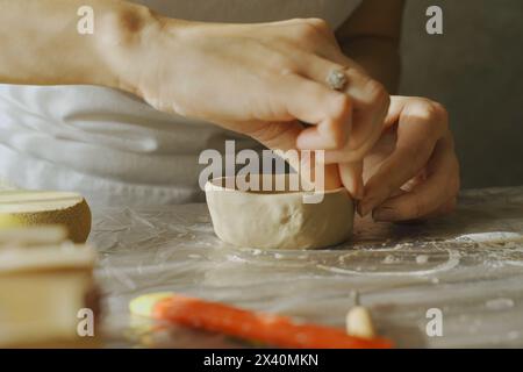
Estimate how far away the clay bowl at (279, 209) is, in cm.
81.0
